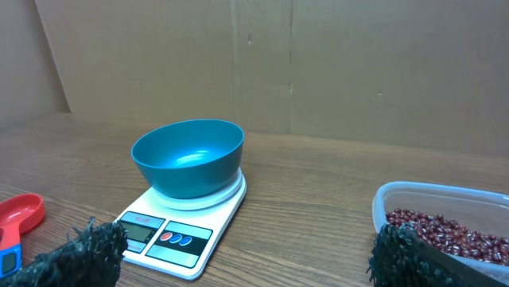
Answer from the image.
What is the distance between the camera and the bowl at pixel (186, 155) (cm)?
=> 46.3 centimetres, roughly.
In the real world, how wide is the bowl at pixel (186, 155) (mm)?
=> roughly 139 millimetres
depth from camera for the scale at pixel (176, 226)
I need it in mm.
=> I'd estimate 340 millimetres.
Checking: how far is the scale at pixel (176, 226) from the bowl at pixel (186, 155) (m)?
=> 0.152 metres or so.
